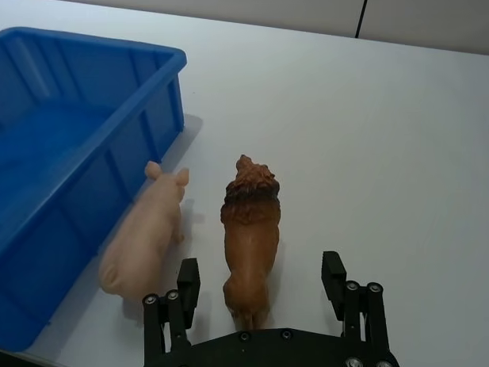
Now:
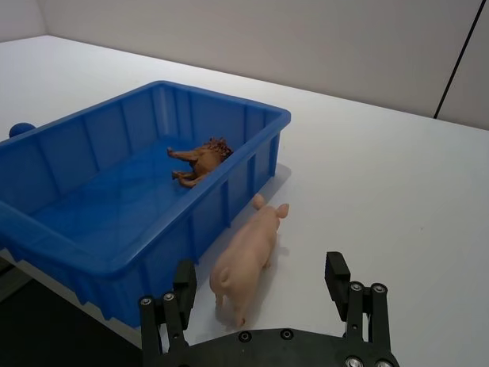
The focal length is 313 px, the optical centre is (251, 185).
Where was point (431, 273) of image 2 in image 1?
[356, 211]
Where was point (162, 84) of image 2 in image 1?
[17, 32]
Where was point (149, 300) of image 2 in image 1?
on the gripper
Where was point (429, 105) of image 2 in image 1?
[348, 24]
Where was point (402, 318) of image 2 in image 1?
hidden
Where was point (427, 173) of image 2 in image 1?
[349, 101]
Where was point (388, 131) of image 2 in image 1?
[308, 59]
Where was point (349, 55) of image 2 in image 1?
out of view
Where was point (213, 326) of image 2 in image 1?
[121, 324]
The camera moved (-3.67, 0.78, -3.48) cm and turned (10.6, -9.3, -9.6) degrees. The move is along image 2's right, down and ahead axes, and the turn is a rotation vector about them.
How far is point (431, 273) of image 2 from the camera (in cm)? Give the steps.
Match in image 1: (356, 211)
Lens distortion: small
Corrected for the turn = (356, 211) rotated by (-10.6, 9.3, 9.6) degrees = (410, 299)
Parallax in y = 299 - 273 = 26 px
Pixels from centre = 299 - 185 = 114 px
Depth = (focal length * move down - pixels from centre * move ahead) / parallax = (313 * 0.78 - 114 * (-3.48)) / 26 = (244.14 - (-396.72)) / 26 = 640.86 / 26 = 24.6 cm
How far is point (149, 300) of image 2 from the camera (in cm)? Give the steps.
Match in image 1: it moves with the camera, so can't triangulate
Depth: about 14.6 cm
